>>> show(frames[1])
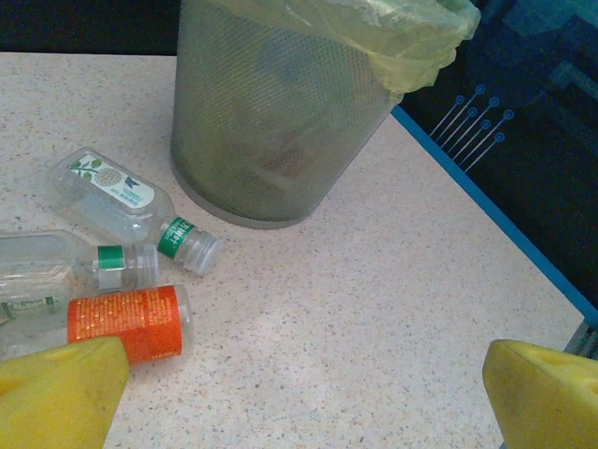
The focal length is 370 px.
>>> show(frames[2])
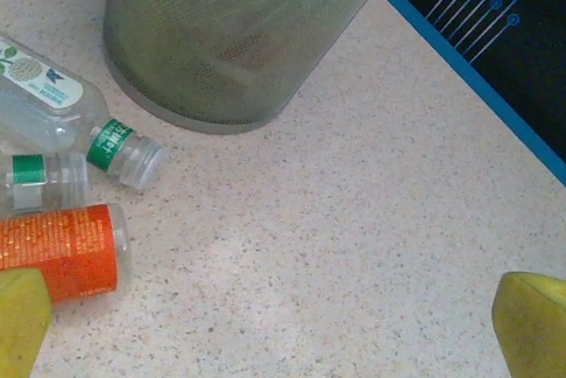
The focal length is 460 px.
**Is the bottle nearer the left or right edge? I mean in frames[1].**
Left

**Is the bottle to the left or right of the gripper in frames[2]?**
Left

